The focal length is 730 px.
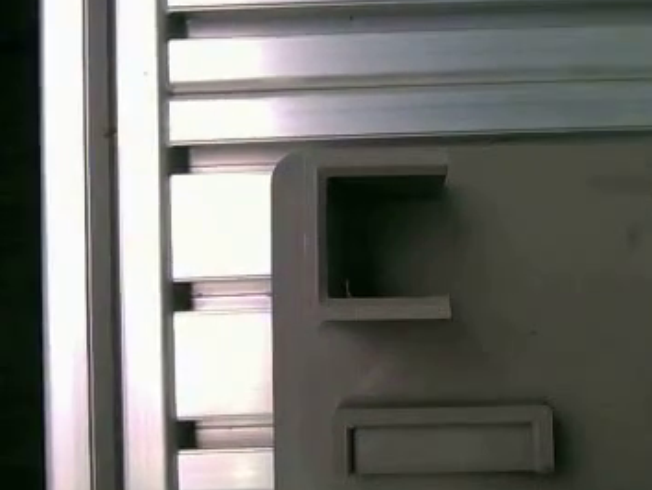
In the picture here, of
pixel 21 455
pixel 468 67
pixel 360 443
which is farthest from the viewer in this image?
pixel 21 455

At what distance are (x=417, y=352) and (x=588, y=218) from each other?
0.061 m

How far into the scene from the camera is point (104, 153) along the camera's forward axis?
0.734 ft

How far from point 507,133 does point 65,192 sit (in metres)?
0.130

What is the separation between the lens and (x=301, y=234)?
0.681 feet

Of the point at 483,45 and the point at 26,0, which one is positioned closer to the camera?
the point at 483,45

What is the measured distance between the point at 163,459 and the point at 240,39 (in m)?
0.124

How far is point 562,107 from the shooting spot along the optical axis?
0.686 ft

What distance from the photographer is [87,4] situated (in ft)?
0.740

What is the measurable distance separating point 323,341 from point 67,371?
0.074 m

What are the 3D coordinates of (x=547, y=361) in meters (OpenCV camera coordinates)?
(0.062, 0.032, 0.196)

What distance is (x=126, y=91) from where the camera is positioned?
222mm

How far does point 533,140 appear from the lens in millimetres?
211

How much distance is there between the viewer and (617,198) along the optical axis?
0.651ft

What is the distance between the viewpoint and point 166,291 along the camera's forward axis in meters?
0.216

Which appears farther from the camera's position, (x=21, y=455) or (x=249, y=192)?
(x=21, y=455)

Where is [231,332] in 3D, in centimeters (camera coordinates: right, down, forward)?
(-2.7, 2.5, 21.4)

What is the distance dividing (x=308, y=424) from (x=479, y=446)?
0.156ft

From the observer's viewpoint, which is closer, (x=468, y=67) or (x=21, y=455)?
(x=468, y=67)

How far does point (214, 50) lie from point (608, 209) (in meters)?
0.124

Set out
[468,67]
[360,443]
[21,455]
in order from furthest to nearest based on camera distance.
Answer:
1. [21,455]
2. [468,67]
3. [360,443]

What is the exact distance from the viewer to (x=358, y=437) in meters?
0.192

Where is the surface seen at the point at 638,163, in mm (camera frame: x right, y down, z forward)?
(88, -23, 199)
